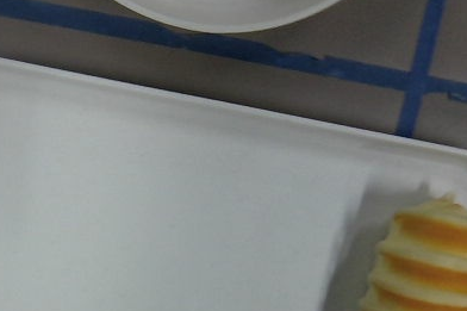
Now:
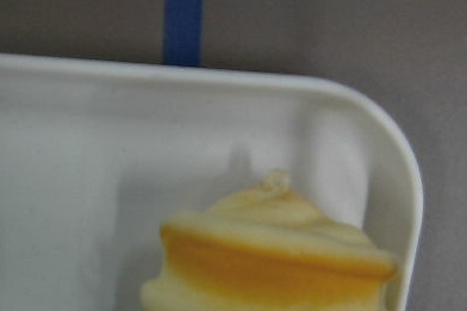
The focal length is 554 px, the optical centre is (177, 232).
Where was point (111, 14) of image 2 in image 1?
[375, 108]
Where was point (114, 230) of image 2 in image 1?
[356, 216]
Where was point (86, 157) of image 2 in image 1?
[350, 177]
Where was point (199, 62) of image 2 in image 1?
[412, 136]
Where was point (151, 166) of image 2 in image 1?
[381, 184]
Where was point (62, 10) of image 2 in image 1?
[352, 103]
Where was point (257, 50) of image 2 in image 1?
[440, 133]
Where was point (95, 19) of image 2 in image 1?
[367, 109]
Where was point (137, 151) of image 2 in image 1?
[376, 176]
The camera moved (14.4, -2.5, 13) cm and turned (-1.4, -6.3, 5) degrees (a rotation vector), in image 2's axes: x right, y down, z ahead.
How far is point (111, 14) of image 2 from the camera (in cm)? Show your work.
In image 1: (375, 108)
Lens distortion: small
With the camera's turn undone = (375, 108) rotated by (1.4, 6.3, -5) degrees = (435, 67)
Parallax in x = 435 - 111 = 324 px
Pixels from centre = 435 - 177 = 258 px
Depth = (focal length * move right - pixels from centre * move ahead) / parallax = (554 * 14.4 - 258 * 13) / 324 = (7977.6 - 3354) / 324 = 4623.6 / 324 = 14.3 cm
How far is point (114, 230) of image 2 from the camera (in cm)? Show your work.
In image 1: (356, 216)
Lens distortion: small
With the camera's turn undone = (356, 216) rotated by (1.4, 6.3, -5) degrees = (423, 182)
Parallax in x = 423 - 114 = 309 px
Pixels from centre = 423 - 177 = 246 px
Depth = (focal length * move right - pixels from centre * move ahead) / parallax = (554 * 14.4 - 246 * 13) / 309 = (7977.6 - 3198) / 309 = 4779.6 / 309 = 15.5 cm
